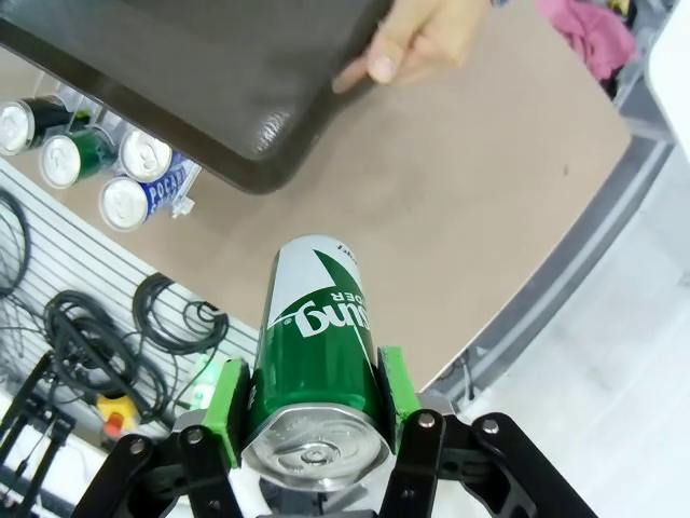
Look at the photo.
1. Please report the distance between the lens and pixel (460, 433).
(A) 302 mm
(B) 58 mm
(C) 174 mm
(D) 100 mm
D
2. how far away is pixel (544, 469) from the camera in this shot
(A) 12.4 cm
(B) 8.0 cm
B
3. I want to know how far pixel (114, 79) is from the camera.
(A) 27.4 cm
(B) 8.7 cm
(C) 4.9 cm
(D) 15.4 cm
A
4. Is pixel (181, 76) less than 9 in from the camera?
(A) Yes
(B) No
B
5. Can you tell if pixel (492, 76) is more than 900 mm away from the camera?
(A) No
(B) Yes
A
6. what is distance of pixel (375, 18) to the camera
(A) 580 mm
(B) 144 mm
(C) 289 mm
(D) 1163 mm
C
